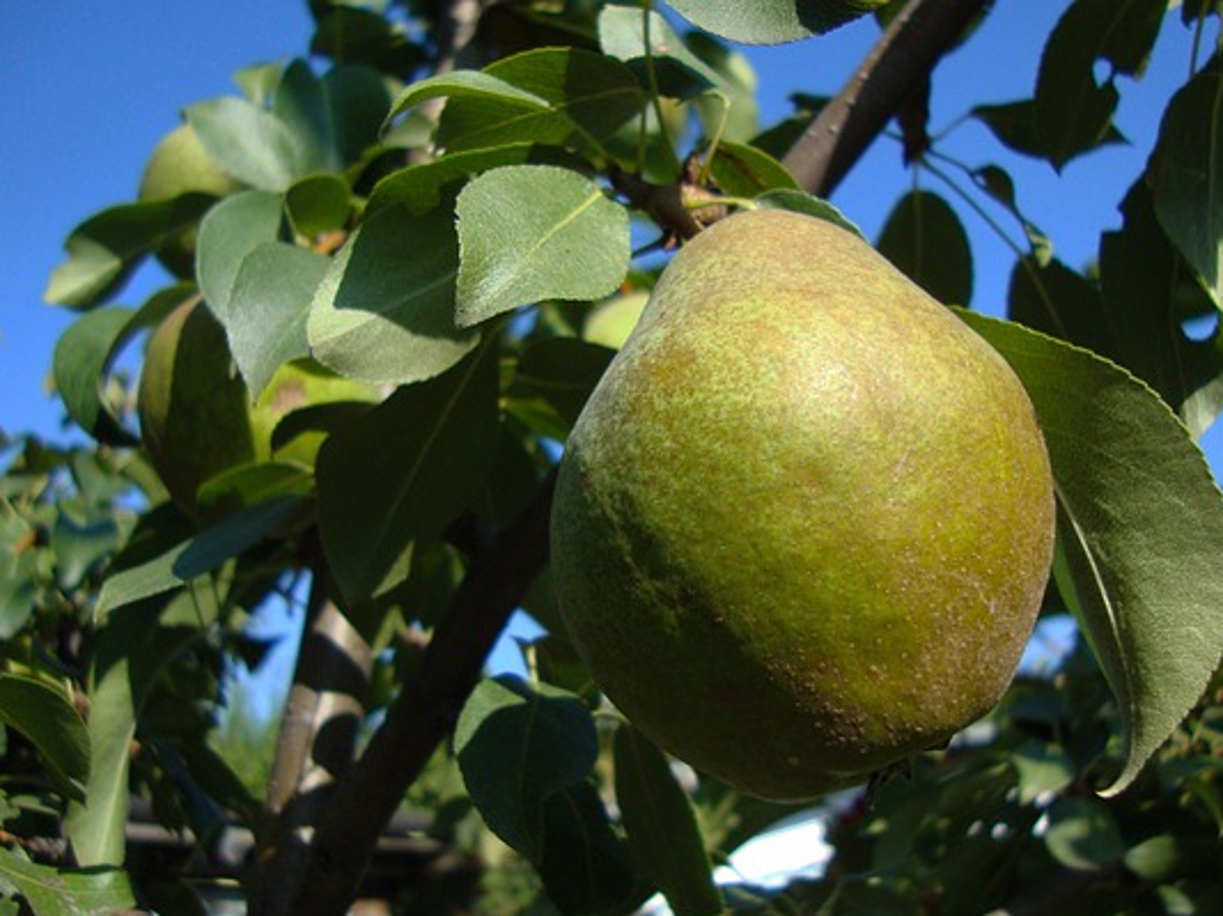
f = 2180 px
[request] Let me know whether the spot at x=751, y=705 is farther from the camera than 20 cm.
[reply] yep
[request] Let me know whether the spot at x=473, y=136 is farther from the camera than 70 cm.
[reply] nope
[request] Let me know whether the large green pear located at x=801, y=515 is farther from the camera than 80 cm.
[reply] nope
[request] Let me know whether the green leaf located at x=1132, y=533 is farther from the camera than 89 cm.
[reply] nope
